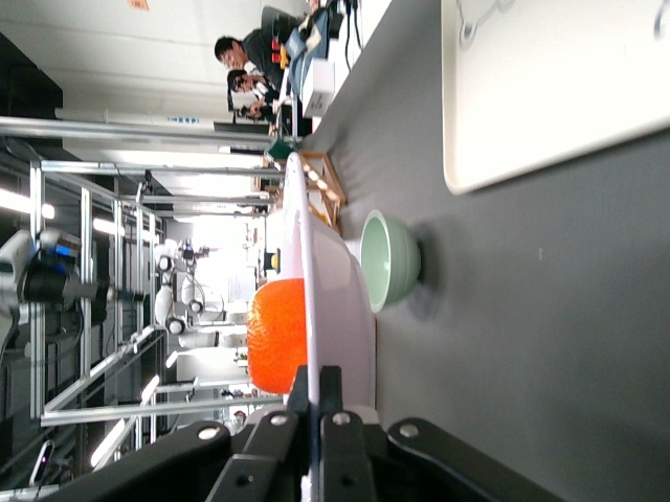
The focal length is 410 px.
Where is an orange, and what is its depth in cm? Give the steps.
Pixel: (275, 324)
Endpoints: (276, 280), (276, 392)
Size in pixels = 392 - 280 = 112 px
True size: about 5.9 cm
Distance = focal length * true size / size in pixels = 410 * 5.9 / 112 = 21.6 cm
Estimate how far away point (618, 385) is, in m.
0.253
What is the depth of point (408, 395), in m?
0.579
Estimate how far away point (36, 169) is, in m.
1.857
